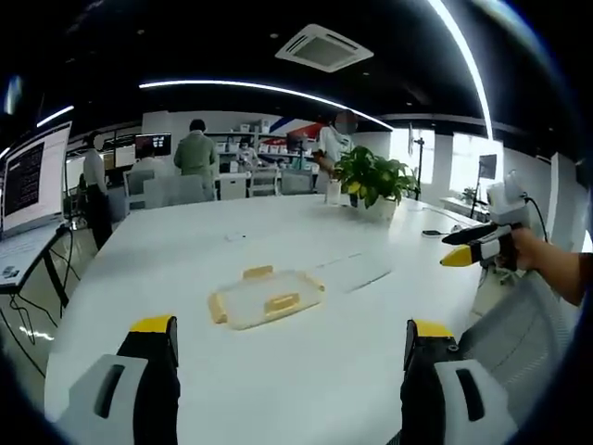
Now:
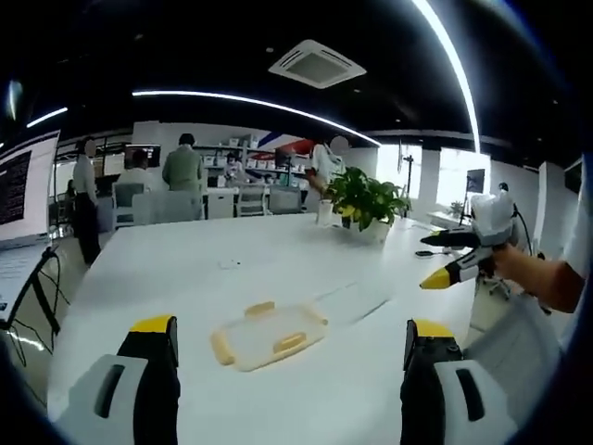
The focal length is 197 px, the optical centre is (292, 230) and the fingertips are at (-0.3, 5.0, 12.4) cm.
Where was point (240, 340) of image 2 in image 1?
[236, 301]
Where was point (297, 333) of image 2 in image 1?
[291, 294]
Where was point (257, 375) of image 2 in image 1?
[249, 335]
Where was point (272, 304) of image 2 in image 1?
[271, 268]
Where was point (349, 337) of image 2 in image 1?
[346, 304]
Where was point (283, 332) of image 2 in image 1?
[279, 294]
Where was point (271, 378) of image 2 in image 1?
[262, 337]
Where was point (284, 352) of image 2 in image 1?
[278, 313]
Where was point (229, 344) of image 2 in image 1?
[224, 304]
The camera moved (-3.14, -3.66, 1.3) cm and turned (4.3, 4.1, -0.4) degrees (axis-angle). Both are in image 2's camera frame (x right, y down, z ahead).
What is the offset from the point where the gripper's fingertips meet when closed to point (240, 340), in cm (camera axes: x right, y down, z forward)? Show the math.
In image 1: (236, 301)
Lens distortion: too large to triangulate
Depth ≈ 28.0 cm
Right of the camera ≈ -8.6 cm
Down from the camera ≈ 18.3 cm
Offset = (right, down, depth) - fingertips = (-8.6, 18.3, 28.0) - (-0.3, 5.0, 12.4) = (-8.3, 13.3, 15.6) cm
If I closed now, would that point be between the fingertips? no
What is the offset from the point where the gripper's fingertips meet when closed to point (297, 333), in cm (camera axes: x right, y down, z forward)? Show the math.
In image 1: (291, 294)
Lens distortion: too large to triangulate
Depth ≈ 27.1 cm
Right of the camera ≈ 0.8 cm
Down from the camera ≈ 15.7 cm
Offset = (right, down, depth) - fingertips = (0.8, 15.7, 27.1) - (-0.3, 5.0, 12.4) = (1.1, 10.7, 14.7) cm
If I closed now, would that point be between the fingertips? no
